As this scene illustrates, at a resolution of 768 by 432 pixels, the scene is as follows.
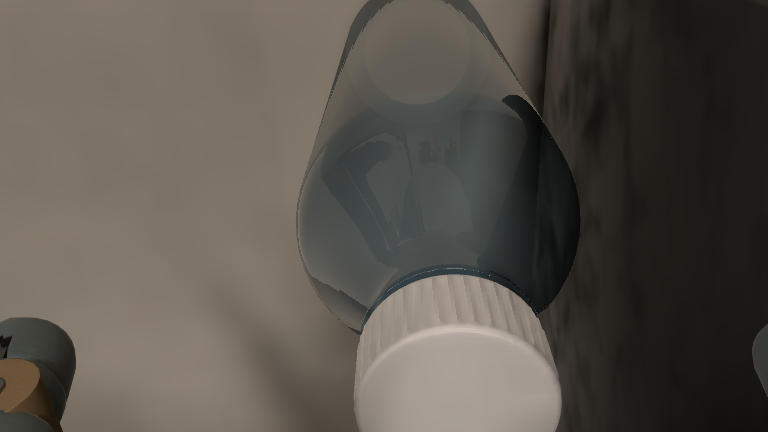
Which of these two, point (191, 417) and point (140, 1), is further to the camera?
point (191, 417)

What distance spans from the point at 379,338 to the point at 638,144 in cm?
13.3

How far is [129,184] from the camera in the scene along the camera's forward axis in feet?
1.25

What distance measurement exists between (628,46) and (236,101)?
0.677 feet

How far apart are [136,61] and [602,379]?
10.33 inches

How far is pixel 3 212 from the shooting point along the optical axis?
391 mm

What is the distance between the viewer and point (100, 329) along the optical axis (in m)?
0.42

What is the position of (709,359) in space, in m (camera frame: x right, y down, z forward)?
(0.076, 0.034, 0.167)

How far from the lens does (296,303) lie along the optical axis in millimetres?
413

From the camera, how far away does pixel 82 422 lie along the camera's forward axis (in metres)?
0.46

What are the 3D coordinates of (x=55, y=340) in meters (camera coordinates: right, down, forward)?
(-0.053, 0.020, 0.114)

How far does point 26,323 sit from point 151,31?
26.2cm

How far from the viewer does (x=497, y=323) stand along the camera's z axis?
0.11 m

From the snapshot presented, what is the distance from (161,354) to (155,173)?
119 mm

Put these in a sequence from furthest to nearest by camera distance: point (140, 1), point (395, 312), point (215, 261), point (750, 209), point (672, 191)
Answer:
point (215, 261), point (140, 1), point (672, 191), point (750, 209), point (395, 312)

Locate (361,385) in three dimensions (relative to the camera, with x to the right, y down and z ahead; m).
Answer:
(-0.004, 0.027, 0.113)

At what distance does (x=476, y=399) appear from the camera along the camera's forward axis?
0.11 meters

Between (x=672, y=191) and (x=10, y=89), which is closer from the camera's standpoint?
(x=672, y=191)

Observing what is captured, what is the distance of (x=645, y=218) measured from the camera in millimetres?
209

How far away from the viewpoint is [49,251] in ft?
1.32

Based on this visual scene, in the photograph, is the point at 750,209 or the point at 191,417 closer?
the point at 750,209

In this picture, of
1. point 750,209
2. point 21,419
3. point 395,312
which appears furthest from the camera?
point 750,209
